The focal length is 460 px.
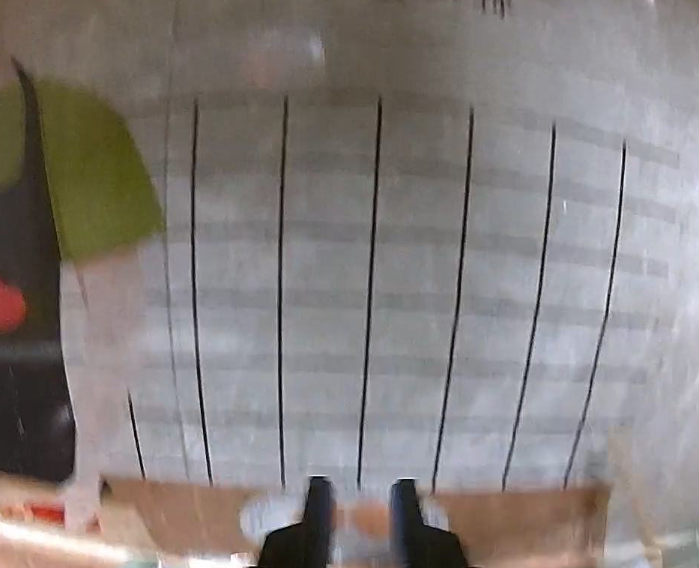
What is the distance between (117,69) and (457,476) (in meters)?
0.27

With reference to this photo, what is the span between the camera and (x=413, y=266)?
0.675ft

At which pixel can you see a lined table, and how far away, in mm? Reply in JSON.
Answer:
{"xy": [394, 282], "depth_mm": 207}

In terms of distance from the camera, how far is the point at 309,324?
0.688ft

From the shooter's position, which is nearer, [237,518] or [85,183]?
[85,183]

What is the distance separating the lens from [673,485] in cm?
23.1

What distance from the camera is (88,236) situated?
7.87 inches

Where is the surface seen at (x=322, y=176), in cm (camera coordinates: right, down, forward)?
(-1.2, -4.7, 19.8)

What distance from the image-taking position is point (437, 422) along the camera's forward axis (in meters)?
0.22

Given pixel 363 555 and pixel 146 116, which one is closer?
pixel 146 116

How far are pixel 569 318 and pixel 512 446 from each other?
2.93 inches

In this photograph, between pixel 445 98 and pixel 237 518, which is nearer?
pixel 445 98

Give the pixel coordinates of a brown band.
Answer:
(506, 522)

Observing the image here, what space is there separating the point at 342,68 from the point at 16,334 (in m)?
0.22

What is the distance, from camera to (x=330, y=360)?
213mm

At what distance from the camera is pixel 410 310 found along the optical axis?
0.687ft

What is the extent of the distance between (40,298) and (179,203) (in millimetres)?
95

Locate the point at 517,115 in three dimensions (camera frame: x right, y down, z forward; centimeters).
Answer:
(7.6, -8.1, 19.4)

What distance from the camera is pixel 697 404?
8.70 inches
